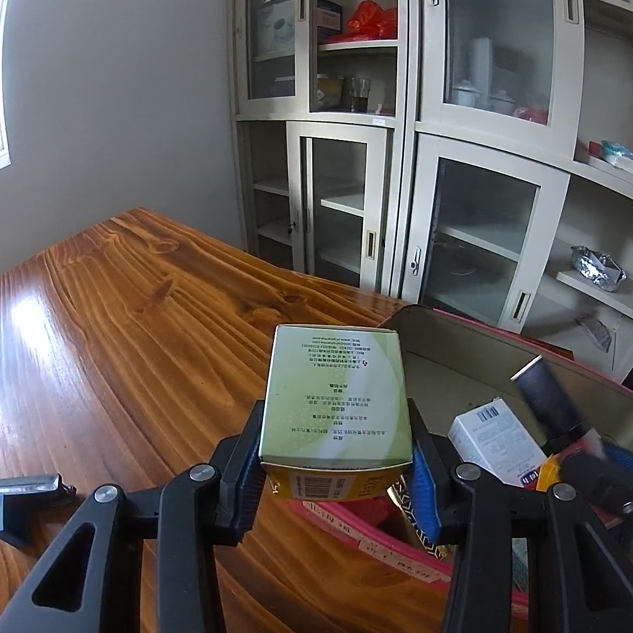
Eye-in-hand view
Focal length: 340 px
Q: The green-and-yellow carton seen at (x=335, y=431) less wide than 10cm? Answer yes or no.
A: yes
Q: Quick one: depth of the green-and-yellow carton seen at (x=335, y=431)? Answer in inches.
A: 3.6in
